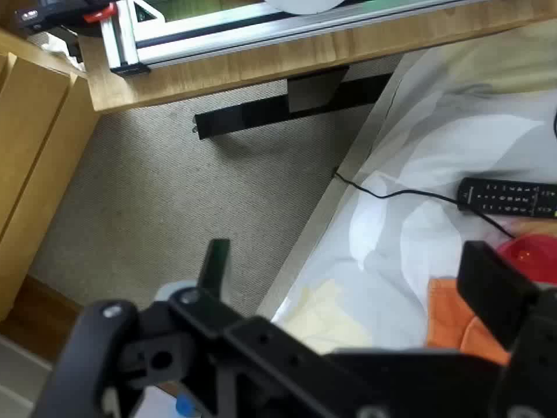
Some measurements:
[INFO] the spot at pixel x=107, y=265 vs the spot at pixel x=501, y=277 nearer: The spot at pixel x=501, y=277
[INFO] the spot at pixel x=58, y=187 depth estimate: 1.29 metres
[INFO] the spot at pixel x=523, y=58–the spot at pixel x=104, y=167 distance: 1.17 metres
